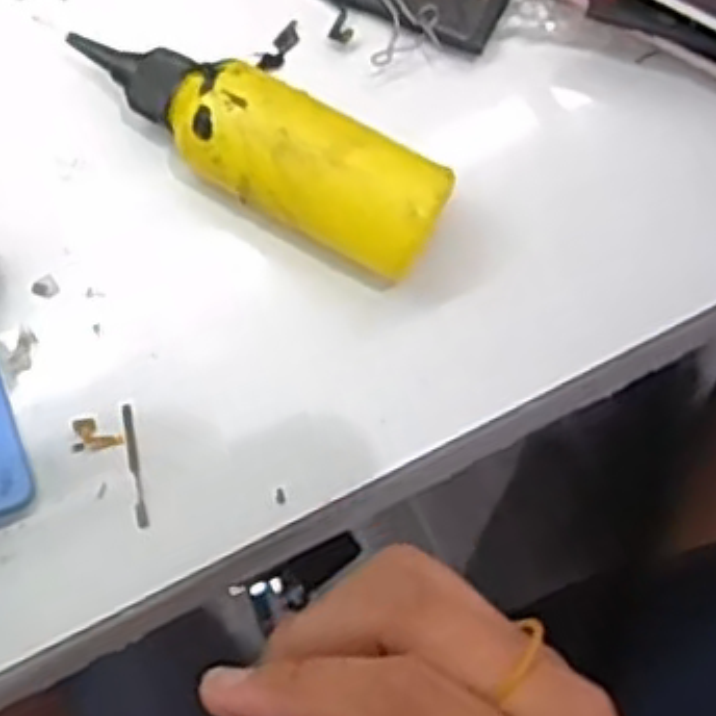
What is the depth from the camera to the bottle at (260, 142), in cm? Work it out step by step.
Edges: (67, 39), (431, 235)
Physical size across the line of sight ≈ 12.2 cm
Size in the image = sqrt((431 - 67)^2 + (235 - 39)^2) = 413 px
Focal length ≈ 1180 px
Distance from the camera = focal length * physical size / size in the image = 1180 * 12.2 / 413 = 34.9 cm
